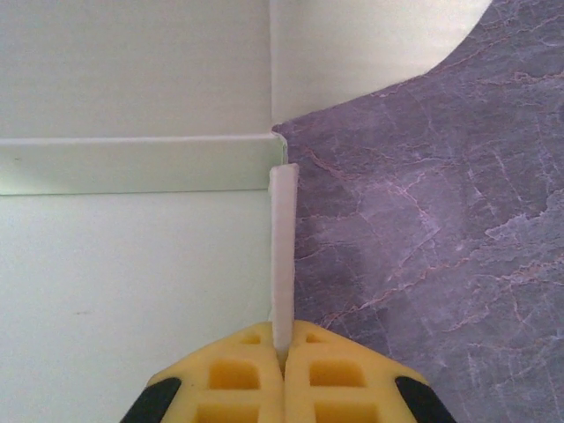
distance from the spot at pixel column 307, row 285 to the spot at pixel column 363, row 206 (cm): 4.7
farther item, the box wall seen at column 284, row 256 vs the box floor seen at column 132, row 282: box floor
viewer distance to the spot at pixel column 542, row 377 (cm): 14.8
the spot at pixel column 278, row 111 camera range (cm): 17.9
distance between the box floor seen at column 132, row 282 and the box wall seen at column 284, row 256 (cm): 7.7
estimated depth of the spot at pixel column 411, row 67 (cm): 17.8
